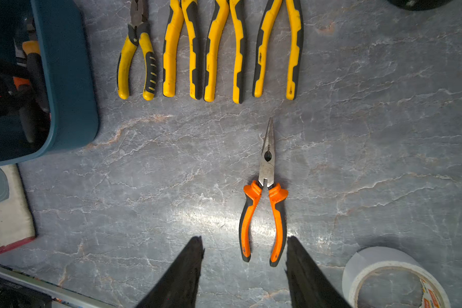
I need to point straight at the tape roll. How much left/right, how much up/down, in m? Leave out the unit. Count left and down as positive.
Answer: [-0.139, 0.089]
Along the approach direction, how far must the gripper still advance to reach the pliers near 253,189, in m? Leave out the unit.
Answer: 0.102
Give me the side offset to the pliers near 253,189, measured from the fingertips. Report lengths in m. Leave out the unit. Positive means left.
Answer: -0.013
Should the jaws be shifted right to match up with the dark teal storage box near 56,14? True or false?
Answer: False.
Tell me whether the jaws would still fall short of the tape roll once pushed 0.081 metres along their axis. True or false?
Answer: False.
How far does the dark teal storage box lie from the point of view of this shot, in m? Leave out the unit.
Answer: 0.227
